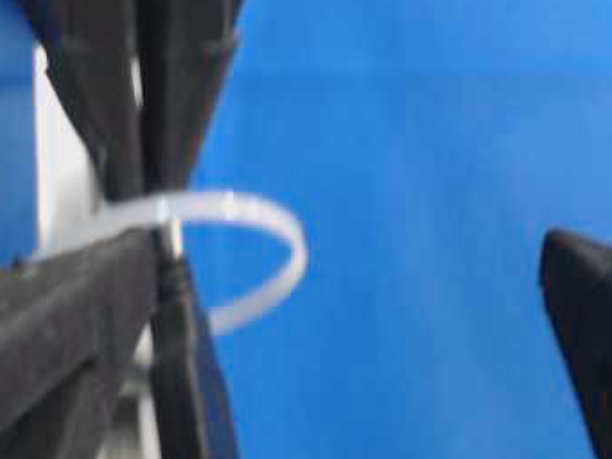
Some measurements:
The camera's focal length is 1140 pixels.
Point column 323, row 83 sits 31.2 cm from the camera.
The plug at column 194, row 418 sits 17.7 cm from the camera.
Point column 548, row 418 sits 25.8 cm from the camera.
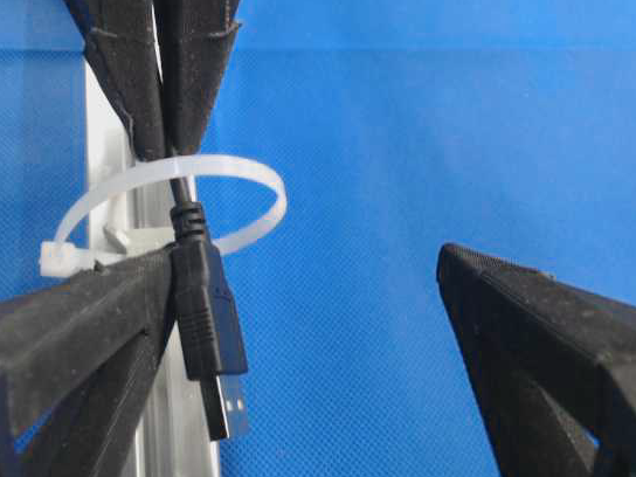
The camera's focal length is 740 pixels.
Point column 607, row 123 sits 28.0 cm from the camera.
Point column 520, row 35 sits 29.5 cm from the camera.
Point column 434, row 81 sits 27.7 cm from the camera.
